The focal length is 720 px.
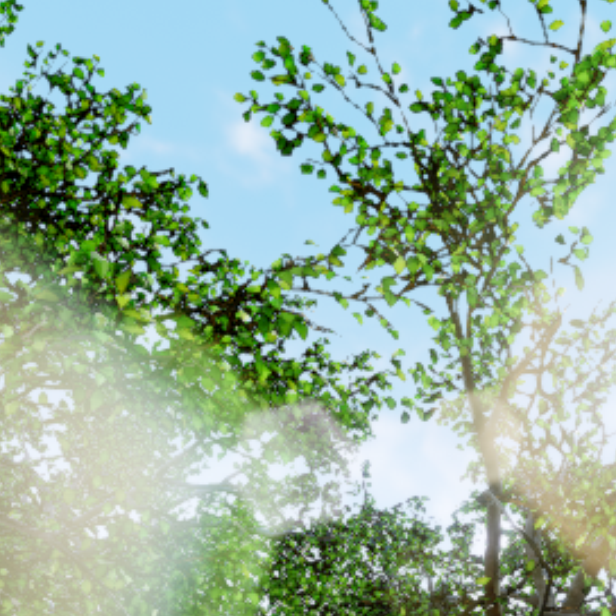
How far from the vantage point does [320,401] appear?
6080 millimetres

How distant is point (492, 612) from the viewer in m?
9.33

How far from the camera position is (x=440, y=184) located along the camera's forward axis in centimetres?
765

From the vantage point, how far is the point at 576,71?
21.9 ft

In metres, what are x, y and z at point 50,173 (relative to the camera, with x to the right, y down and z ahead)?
(-2.79, -1.38, 9.01)

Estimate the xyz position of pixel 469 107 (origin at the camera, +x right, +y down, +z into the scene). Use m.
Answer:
(1.48, -1.69, 6.71)

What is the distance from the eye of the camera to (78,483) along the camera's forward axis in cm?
1974

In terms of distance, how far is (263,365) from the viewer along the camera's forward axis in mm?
4383

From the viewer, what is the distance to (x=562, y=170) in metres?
6.63

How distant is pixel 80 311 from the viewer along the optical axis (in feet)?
12.4

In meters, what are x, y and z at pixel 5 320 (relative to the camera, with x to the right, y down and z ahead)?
(-1.92, 0.14, 5.08)

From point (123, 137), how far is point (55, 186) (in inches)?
60.8

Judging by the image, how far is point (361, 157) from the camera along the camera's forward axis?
6972 mm
